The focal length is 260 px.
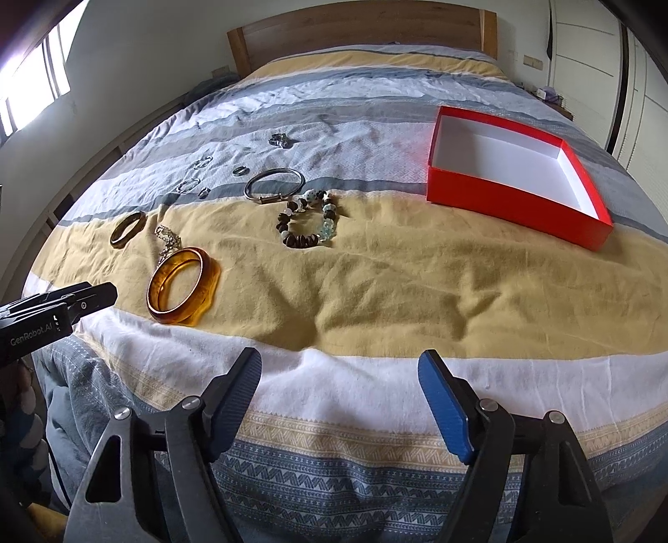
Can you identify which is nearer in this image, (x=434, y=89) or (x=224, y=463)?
(x=224, y=463)

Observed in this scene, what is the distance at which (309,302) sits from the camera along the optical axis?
17.9cm

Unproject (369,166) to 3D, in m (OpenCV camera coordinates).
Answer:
(0.035, -0.137, 0.277)

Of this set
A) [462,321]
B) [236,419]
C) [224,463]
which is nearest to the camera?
[236,419]

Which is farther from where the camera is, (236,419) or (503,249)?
(503,249)

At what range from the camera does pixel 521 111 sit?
0.44 m

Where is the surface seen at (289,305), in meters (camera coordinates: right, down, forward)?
(-0.035, 0.014, 0.177)

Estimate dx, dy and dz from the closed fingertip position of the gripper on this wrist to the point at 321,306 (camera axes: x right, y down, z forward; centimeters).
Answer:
(-1.4, -2.2, 4.8)

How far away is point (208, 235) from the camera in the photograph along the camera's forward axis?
9.06 inches

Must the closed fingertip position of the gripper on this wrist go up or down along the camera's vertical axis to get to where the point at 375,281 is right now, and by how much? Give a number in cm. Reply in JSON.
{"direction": "up", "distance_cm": 3.9}

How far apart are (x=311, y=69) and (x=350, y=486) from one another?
4.959 ft

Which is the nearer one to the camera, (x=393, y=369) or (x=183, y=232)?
(x=393, y=369)

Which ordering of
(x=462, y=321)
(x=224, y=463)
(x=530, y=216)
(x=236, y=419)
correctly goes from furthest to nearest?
1. (x=530, y=216)
2. (x=462, y=321)
3. (x=224, y=463)
4. (x=236, y=419)

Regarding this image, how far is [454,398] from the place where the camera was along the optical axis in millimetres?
74

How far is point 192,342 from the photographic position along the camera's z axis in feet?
0.55

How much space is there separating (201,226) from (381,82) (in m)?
0.76

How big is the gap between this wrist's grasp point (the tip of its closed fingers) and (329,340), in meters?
0.04

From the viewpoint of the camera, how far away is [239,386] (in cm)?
8.4

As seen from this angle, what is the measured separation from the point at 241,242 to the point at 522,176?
32.5cm

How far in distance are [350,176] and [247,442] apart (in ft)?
0.87

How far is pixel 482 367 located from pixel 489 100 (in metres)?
0.75

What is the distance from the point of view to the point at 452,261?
7.01 inches

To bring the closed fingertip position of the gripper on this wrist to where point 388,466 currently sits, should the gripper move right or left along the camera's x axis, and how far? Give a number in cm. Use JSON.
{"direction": "right", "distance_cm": 2.4}

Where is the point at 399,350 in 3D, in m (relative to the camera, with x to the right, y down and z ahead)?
(0.037, 0.040, 0.153)

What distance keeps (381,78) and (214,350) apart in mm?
946

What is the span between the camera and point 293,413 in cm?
12.7

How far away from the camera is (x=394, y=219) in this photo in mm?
215
